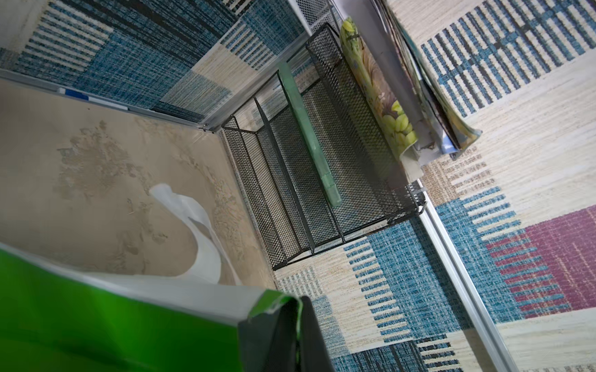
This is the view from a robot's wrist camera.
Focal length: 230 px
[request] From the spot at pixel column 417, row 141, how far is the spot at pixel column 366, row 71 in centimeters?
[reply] 10.7
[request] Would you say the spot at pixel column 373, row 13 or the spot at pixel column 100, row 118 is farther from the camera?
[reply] spot at pixel column 100, row 118
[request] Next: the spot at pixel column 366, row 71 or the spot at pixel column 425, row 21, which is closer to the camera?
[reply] spot at pixel column 366, row 71
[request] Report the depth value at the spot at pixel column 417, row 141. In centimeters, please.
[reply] 26.9
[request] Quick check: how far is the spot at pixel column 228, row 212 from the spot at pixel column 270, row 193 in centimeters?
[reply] 11.7
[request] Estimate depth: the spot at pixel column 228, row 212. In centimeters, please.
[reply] 55.2
